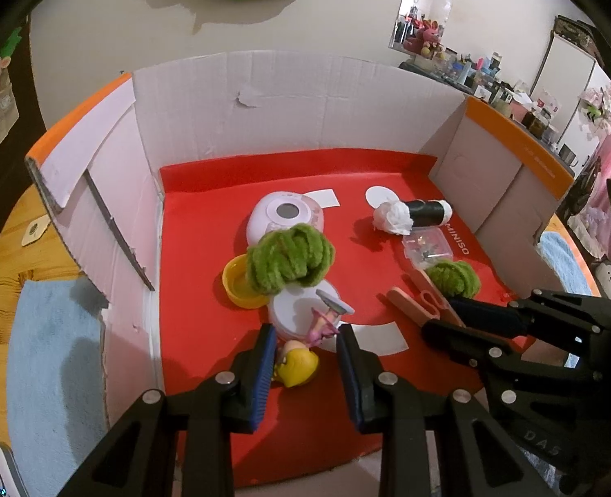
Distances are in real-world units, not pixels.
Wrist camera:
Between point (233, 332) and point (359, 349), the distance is 7 centimetres.
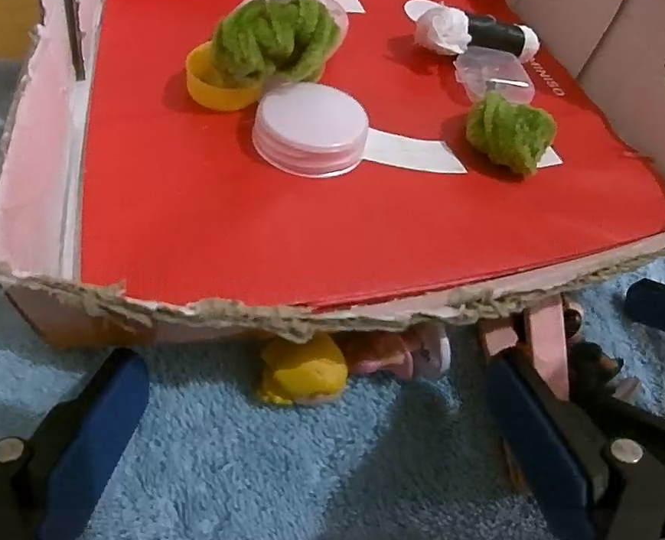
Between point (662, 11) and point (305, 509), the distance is 27 centimetres.
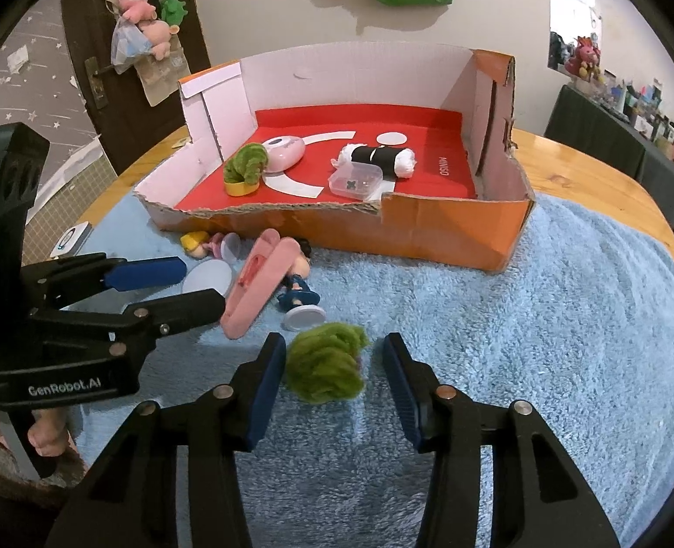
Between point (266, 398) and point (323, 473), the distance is 5 centimetres.
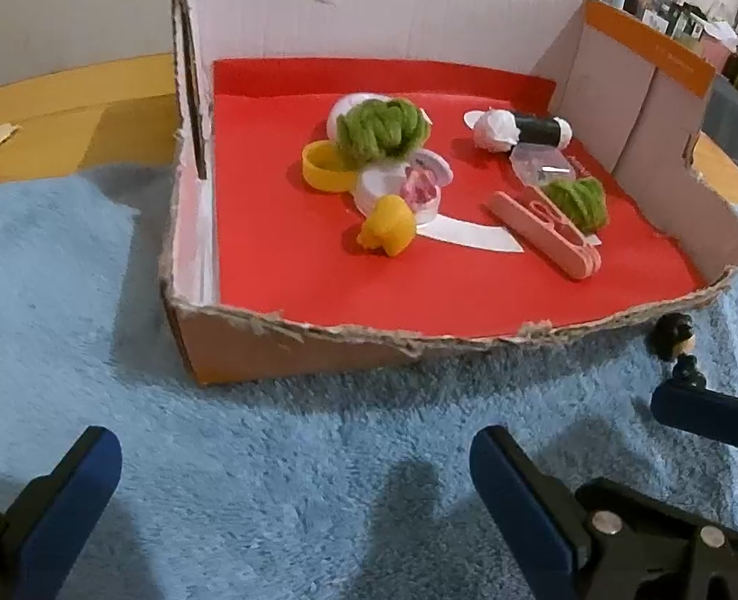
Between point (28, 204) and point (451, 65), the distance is 28 centimetres.
